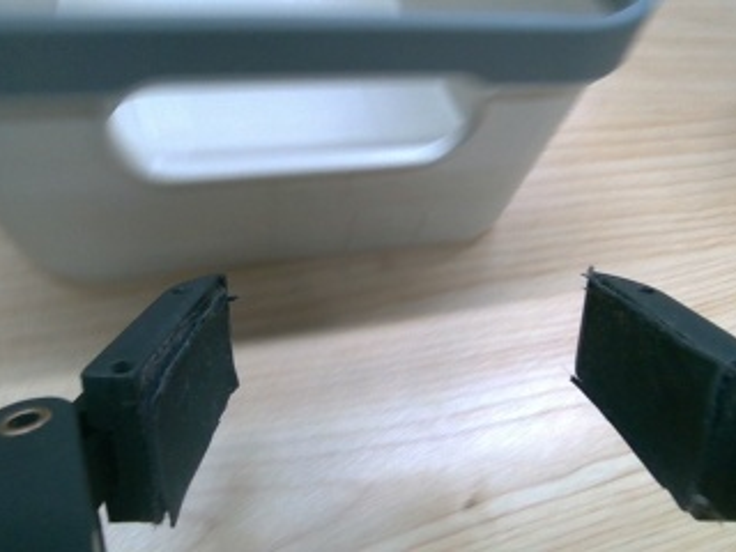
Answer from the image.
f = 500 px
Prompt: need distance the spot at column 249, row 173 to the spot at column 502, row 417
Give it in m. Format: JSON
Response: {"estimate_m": 0.104}

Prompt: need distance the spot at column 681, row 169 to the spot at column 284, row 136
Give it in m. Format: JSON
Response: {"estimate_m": 0.190}

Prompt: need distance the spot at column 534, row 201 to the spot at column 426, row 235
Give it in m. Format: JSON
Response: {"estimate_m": 0.062}

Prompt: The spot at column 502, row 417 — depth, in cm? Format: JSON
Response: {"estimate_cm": 15.5}

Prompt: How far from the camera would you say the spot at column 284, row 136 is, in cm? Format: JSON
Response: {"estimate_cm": 21.6}

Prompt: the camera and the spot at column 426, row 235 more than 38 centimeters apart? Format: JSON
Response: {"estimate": false}

